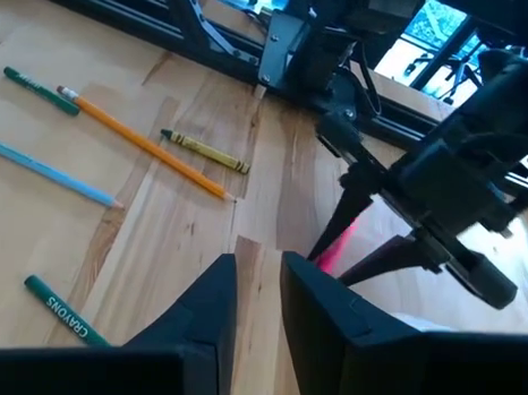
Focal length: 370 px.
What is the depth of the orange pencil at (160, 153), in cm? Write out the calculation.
Actual size ~ 18.5 cm
Edges: (57, 87), (232, 200)
Size in pixels = sqrt((232 - 57)**2 + (200 - 87)**2) = 208 px
Depth = focal length * actual size / size in pixels = 370 * 18.5 / 208 = 32.9 cm
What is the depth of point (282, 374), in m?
0.240
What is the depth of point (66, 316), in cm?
21.7
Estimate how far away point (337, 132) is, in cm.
27.7
